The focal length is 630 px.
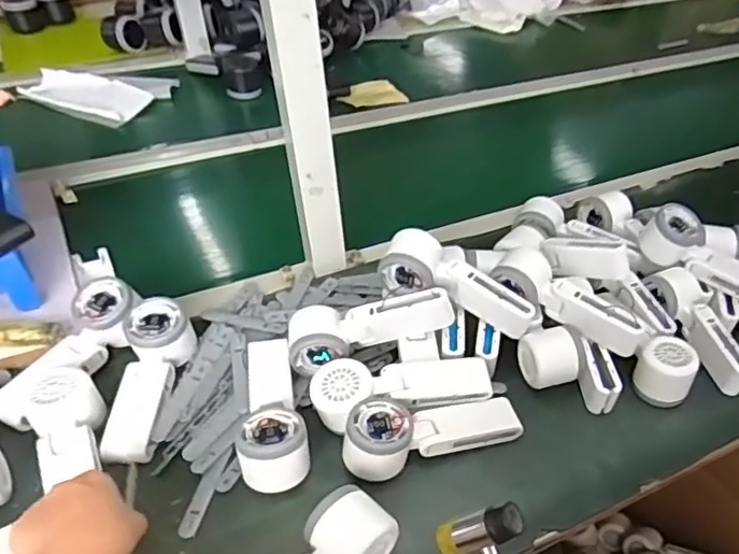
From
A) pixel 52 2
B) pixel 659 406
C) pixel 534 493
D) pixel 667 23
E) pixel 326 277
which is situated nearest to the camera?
pixel 534 493

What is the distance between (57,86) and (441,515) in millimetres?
1005

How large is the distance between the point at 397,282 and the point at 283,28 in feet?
0.82

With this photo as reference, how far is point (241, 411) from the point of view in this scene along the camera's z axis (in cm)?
61.9

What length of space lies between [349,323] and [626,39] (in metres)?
1.48

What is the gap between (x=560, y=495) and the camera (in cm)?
53.7

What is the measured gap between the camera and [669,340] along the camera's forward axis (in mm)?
612

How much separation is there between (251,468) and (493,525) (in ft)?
0.84

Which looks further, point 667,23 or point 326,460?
point 667,23

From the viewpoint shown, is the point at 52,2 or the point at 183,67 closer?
the point at 183,67

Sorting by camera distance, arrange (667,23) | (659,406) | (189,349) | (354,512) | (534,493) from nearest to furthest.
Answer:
(354,512)
(534,493)
(659,406)
(189,349)
(667,23)

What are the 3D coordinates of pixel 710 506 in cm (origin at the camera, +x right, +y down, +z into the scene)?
(50.3, 33.8, 83.6)

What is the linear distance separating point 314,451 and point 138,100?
78.6 centimetres

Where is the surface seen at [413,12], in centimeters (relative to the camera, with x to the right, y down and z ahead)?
(11.1, -58.1, 149.0)

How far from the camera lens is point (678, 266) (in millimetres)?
705

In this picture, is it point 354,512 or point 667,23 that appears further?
point 667,23

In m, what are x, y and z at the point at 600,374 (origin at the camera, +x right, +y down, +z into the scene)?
(0.230, 0.097, 0.592)

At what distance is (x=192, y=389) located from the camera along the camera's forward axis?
0.64 metres

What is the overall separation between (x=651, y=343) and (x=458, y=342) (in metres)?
0.20

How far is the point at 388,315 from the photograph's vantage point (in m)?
0.63

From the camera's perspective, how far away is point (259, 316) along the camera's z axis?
2.340ft

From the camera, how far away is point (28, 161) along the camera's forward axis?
1.15m

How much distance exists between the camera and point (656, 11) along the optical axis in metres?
1.67
